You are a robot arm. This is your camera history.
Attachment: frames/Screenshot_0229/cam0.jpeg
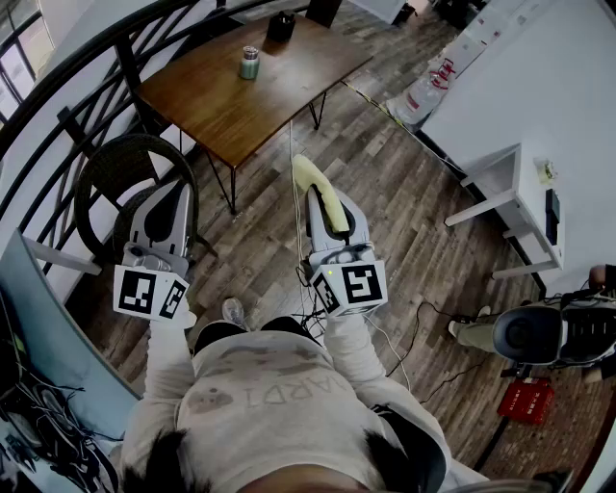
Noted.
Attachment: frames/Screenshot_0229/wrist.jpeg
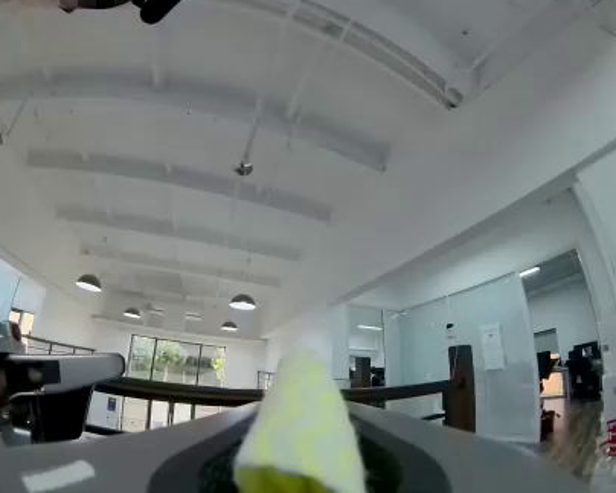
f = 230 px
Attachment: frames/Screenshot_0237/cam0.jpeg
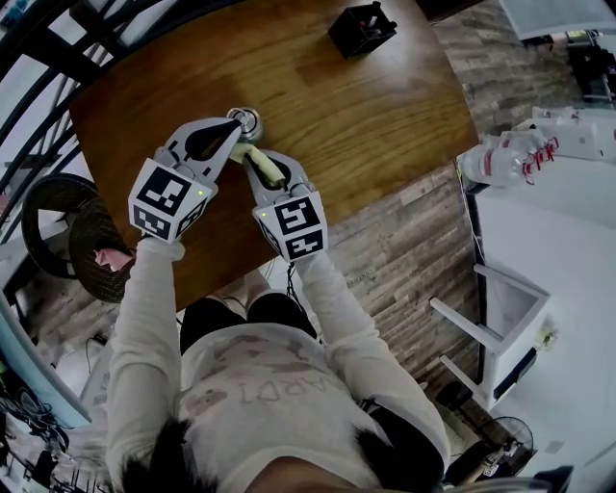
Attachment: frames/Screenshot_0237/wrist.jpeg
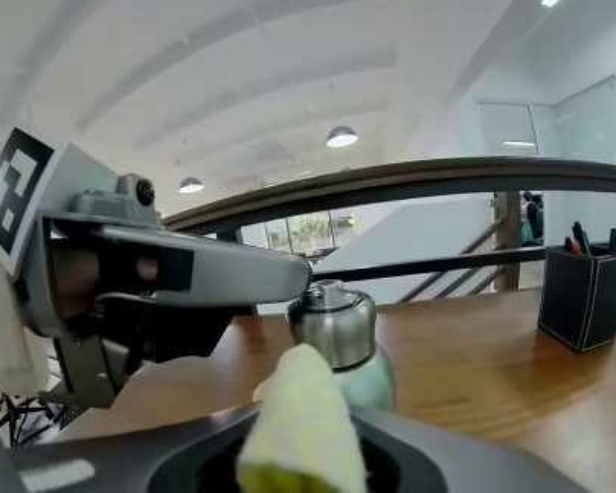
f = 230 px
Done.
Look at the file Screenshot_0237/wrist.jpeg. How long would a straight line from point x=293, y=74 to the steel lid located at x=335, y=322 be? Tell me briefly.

Best guess: 4.80 m.

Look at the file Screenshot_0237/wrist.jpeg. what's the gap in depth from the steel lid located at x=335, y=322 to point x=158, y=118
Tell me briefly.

Looks like 3.90 m.

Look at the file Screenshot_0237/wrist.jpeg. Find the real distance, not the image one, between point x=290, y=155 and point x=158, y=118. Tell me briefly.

~3.84 m

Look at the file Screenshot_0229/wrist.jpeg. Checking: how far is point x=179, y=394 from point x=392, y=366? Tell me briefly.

4.57 m or so.

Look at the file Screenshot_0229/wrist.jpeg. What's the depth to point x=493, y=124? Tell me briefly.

Its depth is about 1.68 m.

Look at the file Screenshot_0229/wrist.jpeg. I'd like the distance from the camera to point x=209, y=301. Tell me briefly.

It's 6.84 m away.

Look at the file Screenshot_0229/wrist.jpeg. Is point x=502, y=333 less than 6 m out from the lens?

Yes.

